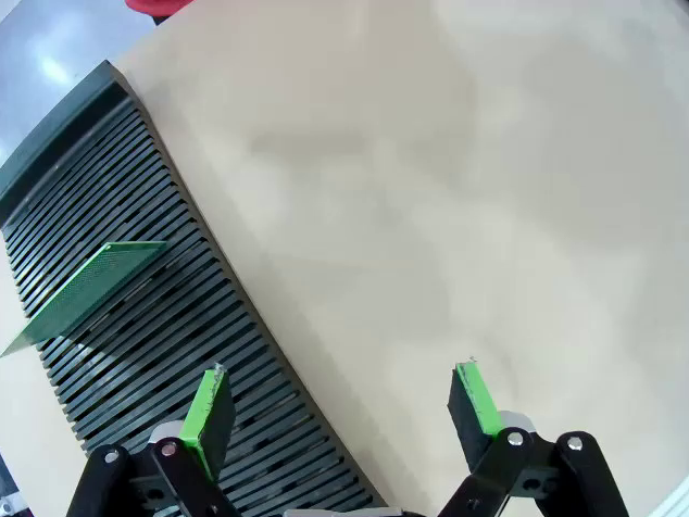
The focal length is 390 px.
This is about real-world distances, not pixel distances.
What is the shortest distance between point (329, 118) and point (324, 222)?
0.07 m

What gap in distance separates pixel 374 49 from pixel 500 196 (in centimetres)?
14.5

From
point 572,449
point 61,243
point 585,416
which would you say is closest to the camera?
point 572,449

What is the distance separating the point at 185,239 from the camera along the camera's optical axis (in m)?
0.24

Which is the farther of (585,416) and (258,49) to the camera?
(258,49)

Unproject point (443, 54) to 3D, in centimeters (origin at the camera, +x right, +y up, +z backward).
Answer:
(7.5, 15.5, -26.6)

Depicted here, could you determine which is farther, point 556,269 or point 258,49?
point 258,49

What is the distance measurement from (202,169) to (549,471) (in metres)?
0.27

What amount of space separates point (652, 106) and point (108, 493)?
1.346 ft

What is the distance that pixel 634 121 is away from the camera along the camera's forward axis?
245mm

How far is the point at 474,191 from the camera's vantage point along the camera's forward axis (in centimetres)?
24.9

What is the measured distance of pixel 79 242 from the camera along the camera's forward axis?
0.823 ft

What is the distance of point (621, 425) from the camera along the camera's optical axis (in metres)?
0.21

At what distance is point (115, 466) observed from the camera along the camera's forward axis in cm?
8.0

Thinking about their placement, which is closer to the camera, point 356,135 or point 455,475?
point 455,475

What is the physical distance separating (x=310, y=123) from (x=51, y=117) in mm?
217

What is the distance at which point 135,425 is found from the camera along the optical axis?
22.7cm

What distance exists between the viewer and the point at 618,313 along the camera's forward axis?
22.8 cm

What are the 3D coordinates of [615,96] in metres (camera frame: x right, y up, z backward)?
(0.222, 0.134, -0.249)

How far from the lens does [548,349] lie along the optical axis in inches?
9.05

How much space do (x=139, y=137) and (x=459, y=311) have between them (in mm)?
257

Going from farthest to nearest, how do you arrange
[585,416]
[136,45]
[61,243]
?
[136,45]
[61,243]
[585,416]

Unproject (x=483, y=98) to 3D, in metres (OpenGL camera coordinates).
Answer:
(0.100, 0.117, -0.258)
